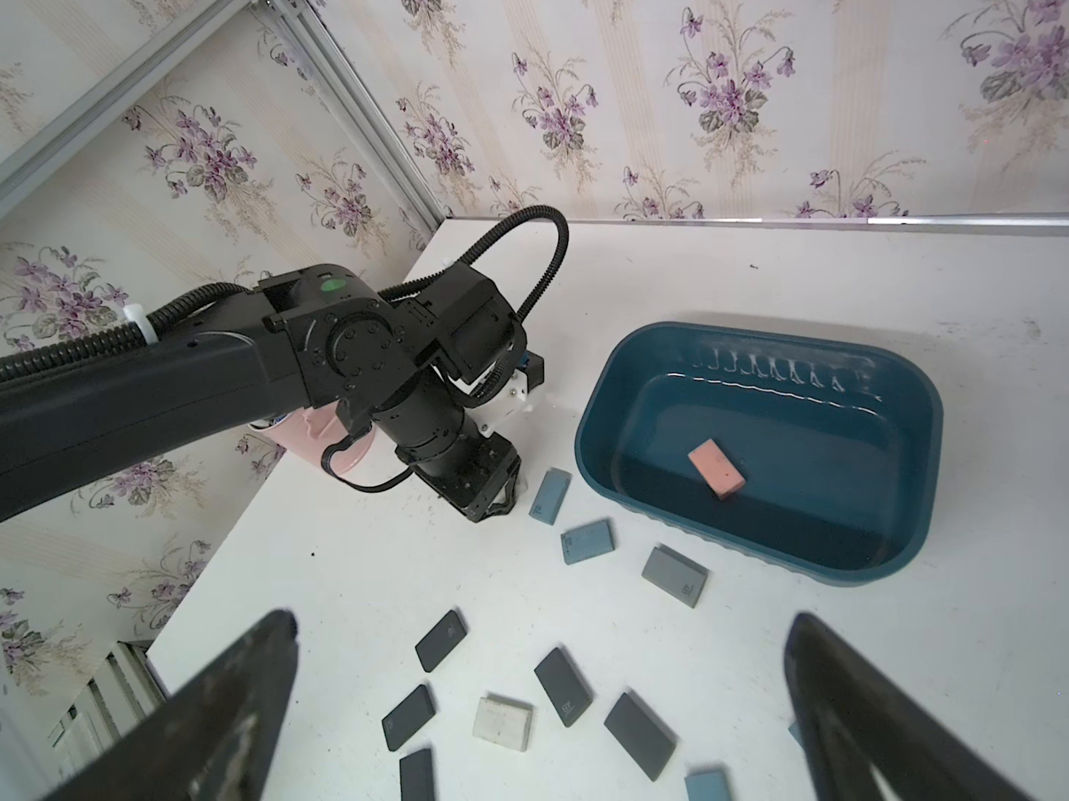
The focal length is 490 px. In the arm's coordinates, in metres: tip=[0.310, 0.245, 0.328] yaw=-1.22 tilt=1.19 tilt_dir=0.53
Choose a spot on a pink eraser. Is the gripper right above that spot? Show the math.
Pink eraser: pixel (708, 460)
Spot straight below the gripper: (737, 749)
Offset right in the picture ≈ 0.024 m (as if seen from straight overhead; perspective puts the point's pixel left of the landing spot)
Offset up in the picture ≈ 0.186 m
Picture right, in the arm's axes = (cos(yaw), sin(yaw)) = (cos(-1.22), sin(-1.22)) = (0.344, -0.939)
Picture up, in the arm's axes = (-sin(yaw), cos(yaw)) = (0.939, 0.344)
Move = offset right × picture right + offset up × picture up = 0.024 × (0.344, -0.939) + 0.186 × (0.939, 0.344) = (0.183, 0.041) m
Target = tip + move = (0.310, 0.245) + (0.183, 0.041) = (0.493, 0.286) m
Length of the move = √(0.183² + 0.041²) = 0.188 m
Lined up (within 0.02 m)? 0.188 ≥ 0.02, so no
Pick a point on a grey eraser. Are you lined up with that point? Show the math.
Grey eraser: pixel (668, 569)
Spot straight below the gripper: (737, 749)
Offset right in the picture ≈ -0.024 m
Offset up in the picture ≈ 0.108 m
Picture right, in the arm's axes = (cos(yaw), sin(yaw)) = (cos(-1.22), sin(-1.22)) = (0.344, -0.939)
Picture up, in the arm's axes = (-sin(yaw), cos(yaw)) = (0.939, 0.344)
Move = offset right × picture right + offset up × picture up = -0.024 × (0.344, -0.939) + 0.108 × (0.939, 0.344) = (0.093, 0.060) m
Target = tip + move = (0.310, 0.245) + (0.093, 0.060) = (0.403, 0.305) m
Length of the move = √(0.093² + 0.060²) = 0.111 m
Lined up (within 0.02 m)? 0.111 ≥ 0.02, so no
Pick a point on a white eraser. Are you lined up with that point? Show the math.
White eraser: pixel (504, 720)
Spot straight below the gripper: (737, 749)
Offset right in the picture ≈ -0.169 m
Offset up in the picture ≈ 0.019 m
Picture right, in the arm's axes = (cos(yaw), sin(yaw)) = (cos(-1.22), sin(-1.22)) = (0.344, -0.939)
Picture up, in the arm's axes = (-sin(yaw), cos(yaw)) = (0.939, 0.344)
Move = offset right × picture right + offset up × picture up = -0.169 × (0.344, -0.939) + 0.019 × (0.939, 0.344) = (-0.040, 0.165) m
Target = tip + move = (0.310, 0.245) + (-0.040, 0.165) = (0.270, 0.410) m
Length of the move = √((-0.040)² + 0.165²) = 0.170 m
Lined up (within 0.02 m)? 0.170 ≥ 0.02, so no
